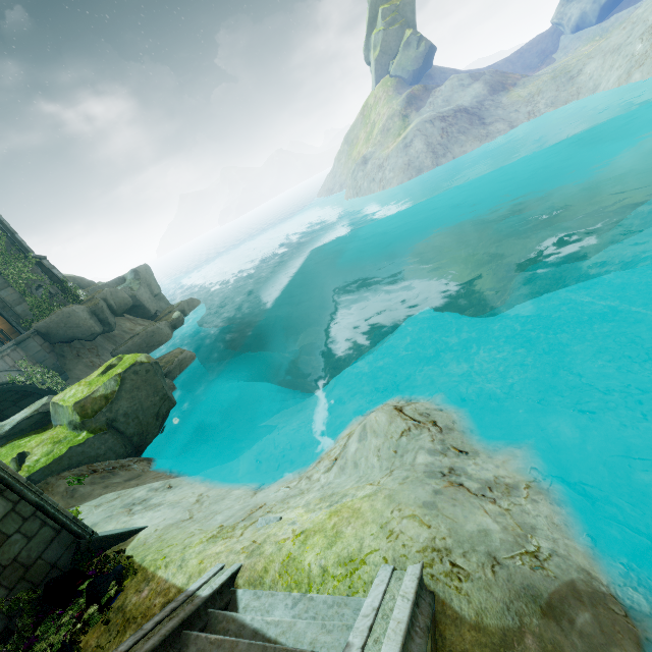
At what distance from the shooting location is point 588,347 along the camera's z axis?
722cm

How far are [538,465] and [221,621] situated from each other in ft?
17.1

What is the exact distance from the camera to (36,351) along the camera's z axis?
19.4 meters

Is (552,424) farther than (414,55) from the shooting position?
No

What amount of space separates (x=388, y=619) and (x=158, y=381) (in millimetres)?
10974

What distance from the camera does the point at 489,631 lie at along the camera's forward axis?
3.12 meters

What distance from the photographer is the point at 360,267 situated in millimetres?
32406

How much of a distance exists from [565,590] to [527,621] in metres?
0.74

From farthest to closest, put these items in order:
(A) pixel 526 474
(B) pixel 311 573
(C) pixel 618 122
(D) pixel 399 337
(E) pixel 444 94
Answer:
1. (E) pixel 444 94
2. (C) pixel 618 122
3. (D) pixel 399 337
4. (A) pixel 526 474
5. (B) pixel 311 573

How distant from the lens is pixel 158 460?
35.9 ft

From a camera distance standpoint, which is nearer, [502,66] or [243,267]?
[502,66]

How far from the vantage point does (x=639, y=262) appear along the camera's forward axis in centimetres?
1029

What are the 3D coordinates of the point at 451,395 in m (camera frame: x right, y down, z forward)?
(2.94, 1.63, 7.62)

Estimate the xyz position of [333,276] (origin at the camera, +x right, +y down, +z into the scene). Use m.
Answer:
(0.84, -5.45, 35.97)

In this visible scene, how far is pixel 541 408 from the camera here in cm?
654

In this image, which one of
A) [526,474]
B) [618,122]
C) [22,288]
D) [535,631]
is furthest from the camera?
[618,122]

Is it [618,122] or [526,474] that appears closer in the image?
[526,474]

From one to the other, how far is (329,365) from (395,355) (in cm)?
1375

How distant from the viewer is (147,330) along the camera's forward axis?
2294 centimetres

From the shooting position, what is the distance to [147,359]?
1173 cm

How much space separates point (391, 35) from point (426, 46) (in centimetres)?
702

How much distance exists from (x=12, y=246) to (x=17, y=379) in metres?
11.4

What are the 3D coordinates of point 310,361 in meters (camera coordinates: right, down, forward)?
(-1.19, 2.64, 24.52)
